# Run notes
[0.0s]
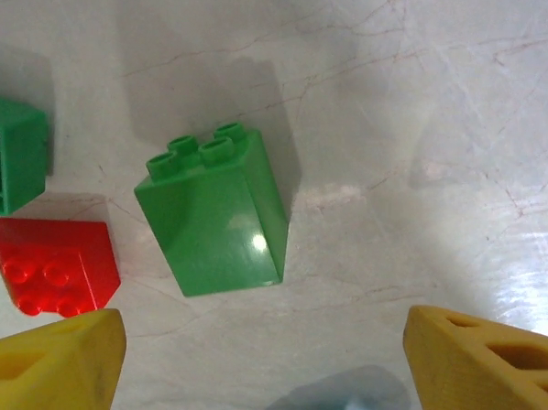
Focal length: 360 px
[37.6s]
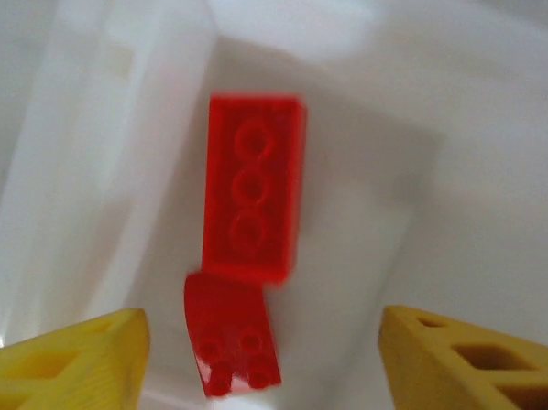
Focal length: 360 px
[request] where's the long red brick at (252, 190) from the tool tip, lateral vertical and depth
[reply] Left 0.3 cm, then up 2.0 cm, then forward 4.0 cm
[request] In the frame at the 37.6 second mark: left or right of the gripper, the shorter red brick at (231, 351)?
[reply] Left
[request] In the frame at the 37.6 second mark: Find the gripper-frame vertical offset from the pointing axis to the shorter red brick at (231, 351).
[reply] Down 4.4 cm
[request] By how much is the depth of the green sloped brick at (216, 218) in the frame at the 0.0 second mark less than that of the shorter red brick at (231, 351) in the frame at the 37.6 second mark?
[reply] 4.4 cm
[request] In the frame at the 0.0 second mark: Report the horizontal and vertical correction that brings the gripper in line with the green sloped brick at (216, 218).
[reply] Left 1.2 cm, then up 2.4 cm
